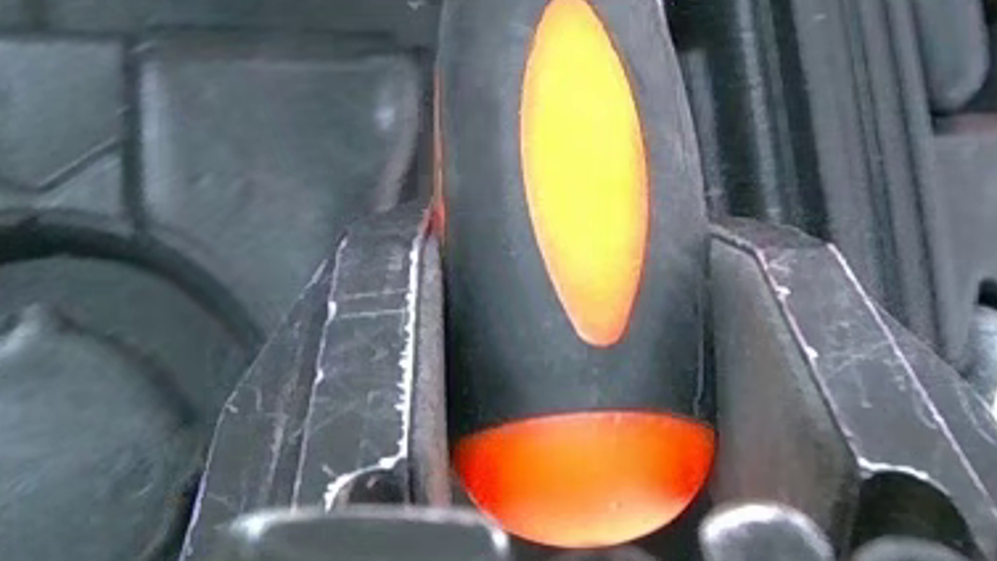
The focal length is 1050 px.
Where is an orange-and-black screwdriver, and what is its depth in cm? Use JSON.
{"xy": [569, 215], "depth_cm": 9.6}
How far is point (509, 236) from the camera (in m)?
0.096
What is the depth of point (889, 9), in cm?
15.5
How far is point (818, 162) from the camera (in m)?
0.147
